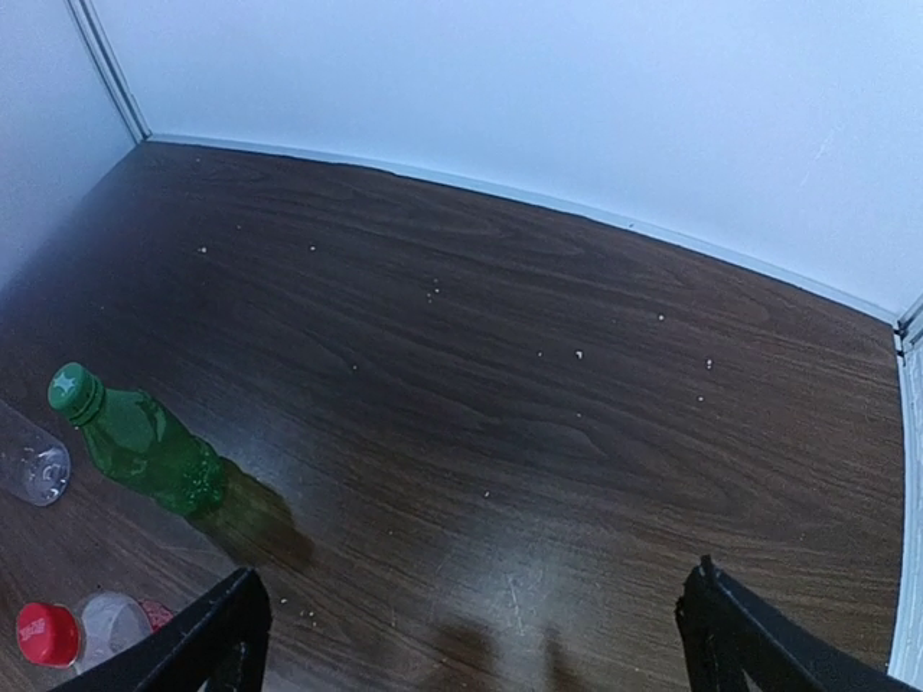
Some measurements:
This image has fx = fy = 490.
Input: Suppose another picture is butted against this photo's left edge. Is the green cap at column 75, row 389 nearer that shared border than the opposite edge?
Output: yes
Input: Is nudging the green cap at column 75, row 389 to the right in the camera frame the way to close the gap between it and the gripper?
Output: yes
Input: Pushing the green bottle at column 139, row 443 rightward: does that bring it nearer the image centre?
Output: yes
